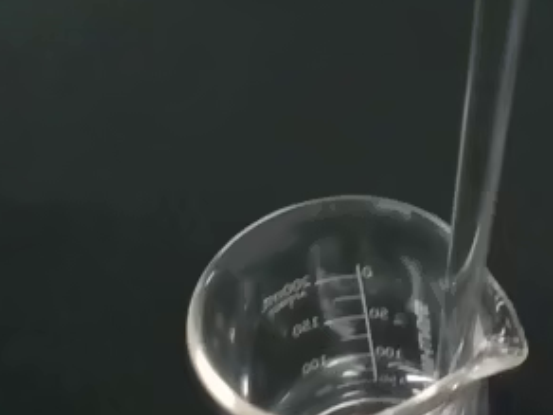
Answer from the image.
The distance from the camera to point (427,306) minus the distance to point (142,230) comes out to -0.13 m.
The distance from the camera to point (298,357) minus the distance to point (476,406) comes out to 0.05 m.
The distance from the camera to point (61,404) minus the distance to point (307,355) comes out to 0.06 m.
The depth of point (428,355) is 0.32 m.
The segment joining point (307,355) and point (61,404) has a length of 0.10 m.
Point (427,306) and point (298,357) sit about 0.04 m from each other.
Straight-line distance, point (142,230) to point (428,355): 0.14 m.
